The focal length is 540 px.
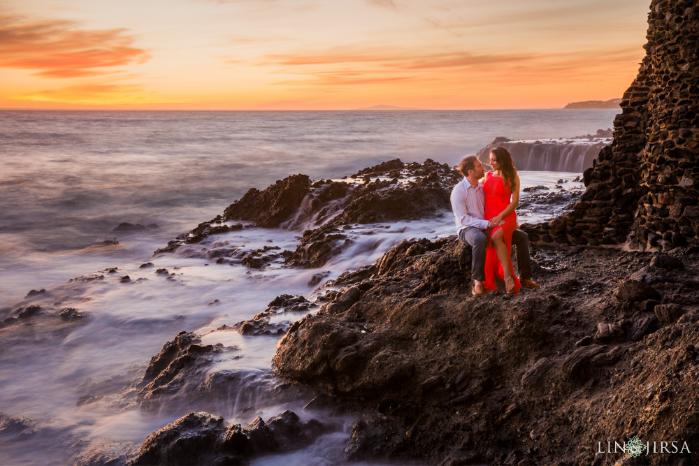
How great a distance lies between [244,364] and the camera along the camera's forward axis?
7820mm

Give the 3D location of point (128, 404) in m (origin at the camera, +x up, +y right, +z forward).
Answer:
(-2.60, -3.34, 8.09)

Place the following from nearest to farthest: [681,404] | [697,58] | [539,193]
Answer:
[681,404] → [697,58] → [539,193]

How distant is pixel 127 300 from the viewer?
42.7ft

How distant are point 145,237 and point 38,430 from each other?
15608 millimetres

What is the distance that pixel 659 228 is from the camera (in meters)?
7.37

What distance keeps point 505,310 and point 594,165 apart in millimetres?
4019

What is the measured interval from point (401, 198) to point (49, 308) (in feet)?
32.6

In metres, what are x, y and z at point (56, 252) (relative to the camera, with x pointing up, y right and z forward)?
(-0.75, -11.21, 20.48)

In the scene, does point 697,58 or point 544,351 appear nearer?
point 544,351

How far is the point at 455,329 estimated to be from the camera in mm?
6512

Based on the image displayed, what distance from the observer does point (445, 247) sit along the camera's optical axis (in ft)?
26.2

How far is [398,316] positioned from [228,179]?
3238 cm

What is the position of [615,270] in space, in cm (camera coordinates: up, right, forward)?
(-50, 353, 710)

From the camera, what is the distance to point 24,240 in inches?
867

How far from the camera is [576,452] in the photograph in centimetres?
463

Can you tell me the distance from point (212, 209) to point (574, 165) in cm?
2069

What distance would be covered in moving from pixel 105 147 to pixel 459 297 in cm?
5877

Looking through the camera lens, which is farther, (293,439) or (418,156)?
(418,156)

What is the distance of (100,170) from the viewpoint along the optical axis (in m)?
40.5

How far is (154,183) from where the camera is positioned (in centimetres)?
3550

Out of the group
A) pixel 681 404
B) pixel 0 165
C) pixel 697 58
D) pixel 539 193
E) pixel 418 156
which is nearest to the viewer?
pixel 681 404
